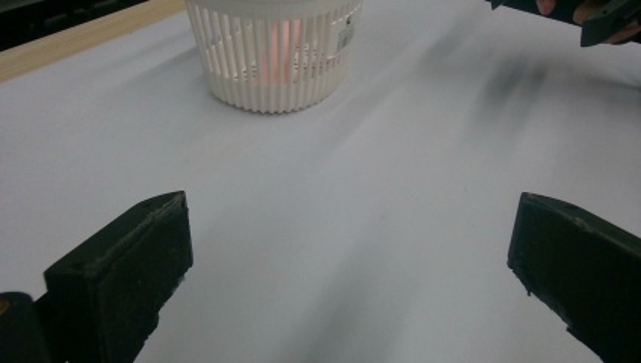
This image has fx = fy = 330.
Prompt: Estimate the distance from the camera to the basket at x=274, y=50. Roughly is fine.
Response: Approximately 236 mm

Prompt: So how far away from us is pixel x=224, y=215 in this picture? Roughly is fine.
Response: Approximately 220 mm

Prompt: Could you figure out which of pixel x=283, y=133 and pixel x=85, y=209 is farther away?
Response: Pixel x=283, y=133

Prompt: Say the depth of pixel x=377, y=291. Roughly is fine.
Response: Approximately 195 mm

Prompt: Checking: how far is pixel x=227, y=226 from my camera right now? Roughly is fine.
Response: Approximately 215 mm

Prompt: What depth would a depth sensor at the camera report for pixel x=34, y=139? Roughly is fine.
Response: Approximately 248 mm

